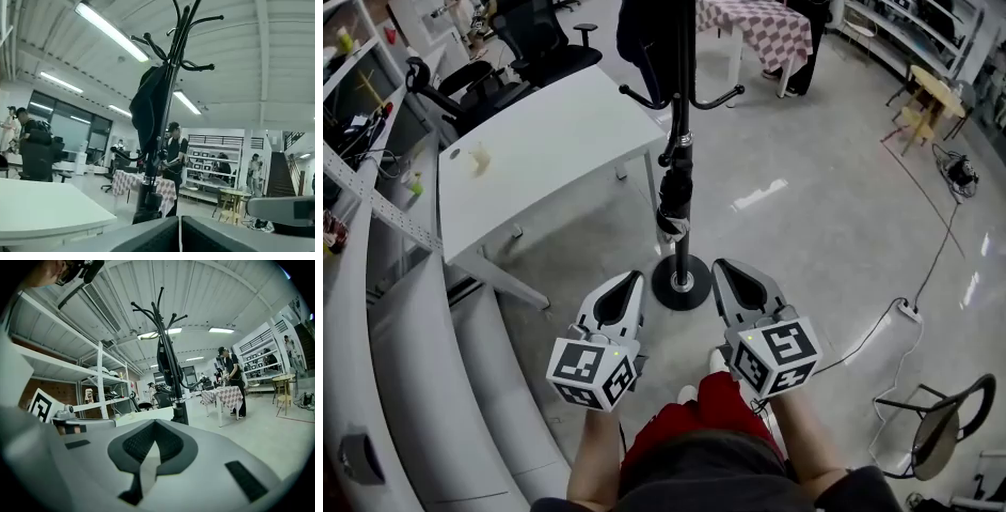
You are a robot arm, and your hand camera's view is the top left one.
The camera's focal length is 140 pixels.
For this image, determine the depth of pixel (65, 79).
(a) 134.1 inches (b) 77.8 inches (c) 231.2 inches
a
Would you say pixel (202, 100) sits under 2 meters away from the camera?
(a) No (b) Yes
a
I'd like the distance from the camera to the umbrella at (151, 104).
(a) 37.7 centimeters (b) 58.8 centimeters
a
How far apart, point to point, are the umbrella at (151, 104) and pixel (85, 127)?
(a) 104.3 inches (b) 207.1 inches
b
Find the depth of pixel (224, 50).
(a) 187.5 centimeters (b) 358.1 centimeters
a
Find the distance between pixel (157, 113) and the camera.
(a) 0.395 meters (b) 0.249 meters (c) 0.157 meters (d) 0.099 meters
a
